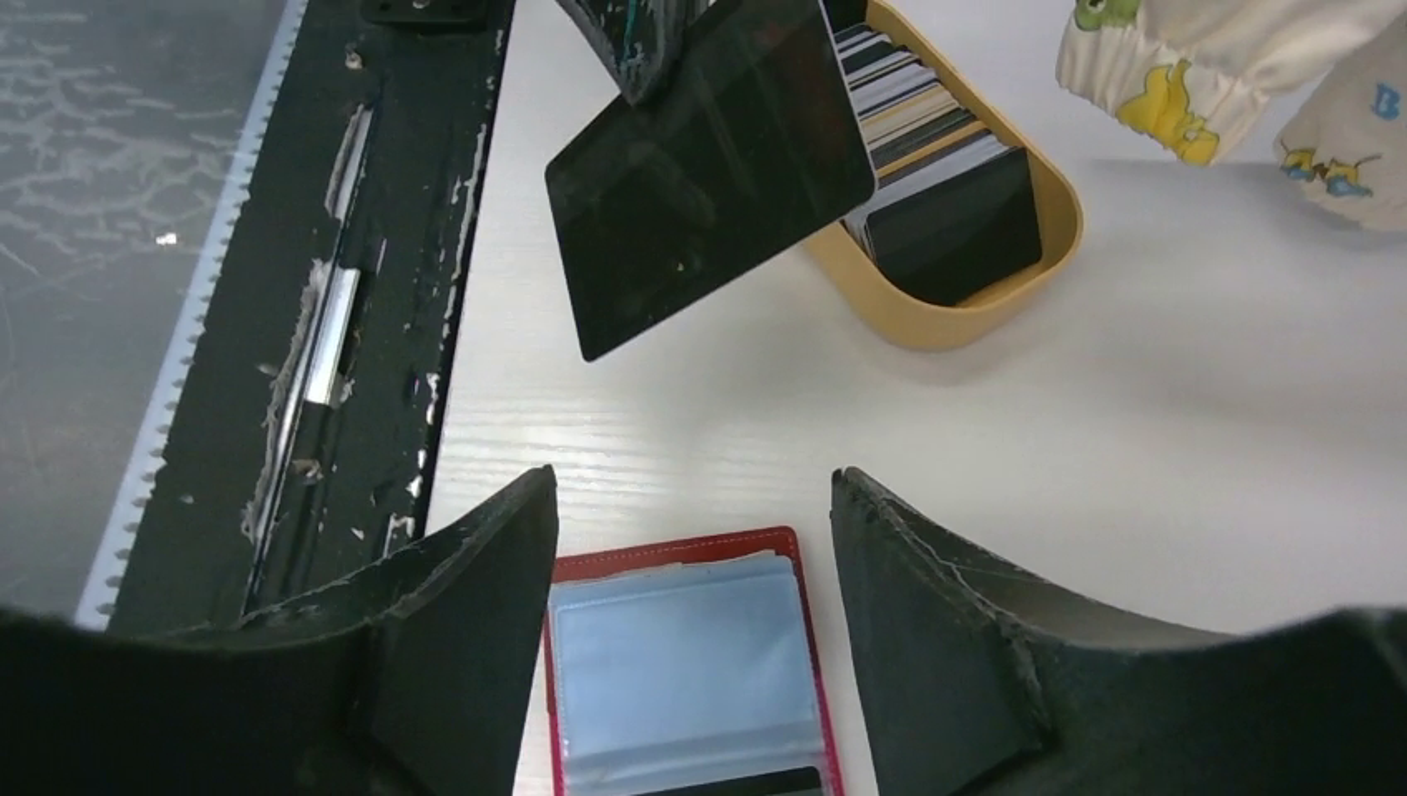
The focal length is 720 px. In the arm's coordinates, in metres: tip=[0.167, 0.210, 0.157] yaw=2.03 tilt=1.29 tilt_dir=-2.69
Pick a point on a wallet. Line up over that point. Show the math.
Wallet: at (686, 692)
Going straight down, the gripper lands at: (690, 585)
Error right in the image ≈ -0.001 m
Error up in the image ≈ -0.038 m
Image right, in the arm's axes = (cos(yaw), sin(yaw)) = (cos(2.03), sin(2.03)) = (-0.443, 0.896)
Image up, in the arm's axes = (-sin(yaw), cos(yaw)) = (-0.896, -0.443)
Move = error right · image right + error up · image up = -0.001 · (-0.443, 0.896) + (-0.038) · (-0.896, -0.443) = (0.034, 0.016) m
New position = tip + move = (0.167, 0.210) + (0.034, 0.016) = (0.201, 0.226) m
Length of the move = √(0.034² + 0.016²) = 0.038 m
Already lined up (within 0.02 m)? 0.038 ≥ 0.02, so no
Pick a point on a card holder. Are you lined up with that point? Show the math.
Card holder: at (911, 299)
Going straight down, the gripper lands at: (690, 585)
Error right in the image ≈ 0.089 m
Error up in the image ≈ 0.107 m
Image right, in the arm's axes = (cos(yaw), sin(yaw)) = (cos(2.03), sin(2.03)) = (-0.443, 0.896)
Image up, in the arm's axes = (-sin(yaw), cos(yaw)) = (-0.896, -0.443)
Move = error right · image right + error up · image up = 0.089 · (-0.443, 0.896) + 0.107 · (-0.896, -0.443) = (-0.135, 0.032) m
New position = tip + move = (0.167, 0.210) + (-0.135, 0.032) = (0.032, 0.242) m
Length of the move = √((-0.135)² + 0.032²) = 0.139 m
Lined up (within 0.02 m)? 0.139 ≥ 0.02, so no
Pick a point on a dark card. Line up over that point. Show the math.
Dark card: at (701, 178)
Going straight down, the gripper lands at: (690, 585)
Error right in the image ≈ 0.002 m
Error up in the image ≈ 0.055 m
Image right, in the arm's axes = (cos(yaw), sin(yaw)) = (cos(2.03), sin(2.03)) = (-0.443, 0.896)
Image up, in the arm's axes = (-sin(yaw), cos(yaw)) = (-0.896, -0.443)
Move = error right · image right + error up · image up = 0.002 · (-0.443, 0.896) + 0.055 · (-0.896, -0.443) = (-0.050, -0.023) m
New position = tip + move = (0.167, 0.210) + (-0.050, -0.023) = (0.117, 0.187) m
Length of the move = √((-0.050)² + (-0.023)²) = 0.055 m
Already lined up (within 0.02 m)? 0.055 ≥ 0.02, so no
